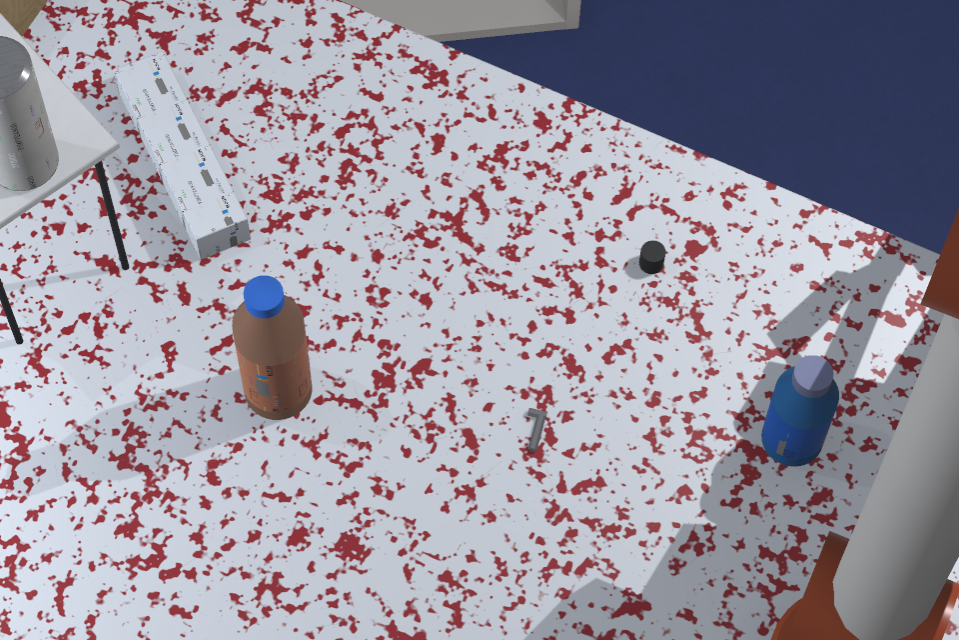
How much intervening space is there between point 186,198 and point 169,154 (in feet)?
0.15

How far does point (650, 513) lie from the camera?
1.80m

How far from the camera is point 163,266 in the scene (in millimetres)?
1895

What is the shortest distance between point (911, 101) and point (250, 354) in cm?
143.8

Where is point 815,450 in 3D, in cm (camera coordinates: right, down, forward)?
(26.7, 10.4, 180.1)

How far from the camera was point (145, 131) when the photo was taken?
1.91 m

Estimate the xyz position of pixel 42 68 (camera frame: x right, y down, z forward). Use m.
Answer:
(-0.336, -0.193, 1.742)

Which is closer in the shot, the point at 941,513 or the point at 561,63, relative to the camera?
the point at 941,513

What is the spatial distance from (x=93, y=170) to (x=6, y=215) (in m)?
0.26

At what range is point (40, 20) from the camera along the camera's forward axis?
6.582ft

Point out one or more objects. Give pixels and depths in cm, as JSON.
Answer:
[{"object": "box", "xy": [182, 155], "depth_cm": 190.2}, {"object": "bottle", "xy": [272, 350], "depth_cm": 172.5}]

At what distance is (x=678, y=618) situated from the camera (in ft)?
5.77

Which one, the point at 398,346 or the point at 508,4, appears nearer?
the point at 398,346

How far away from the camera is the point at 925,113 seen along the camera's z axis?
9.585ft

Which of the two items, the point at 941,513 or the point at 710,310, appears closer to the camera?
the point at 941,513

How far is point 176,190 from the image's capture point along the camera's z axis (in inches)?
74.27

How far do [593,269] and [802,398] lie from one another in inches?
9.73

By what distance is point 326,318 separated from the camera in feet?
6.15
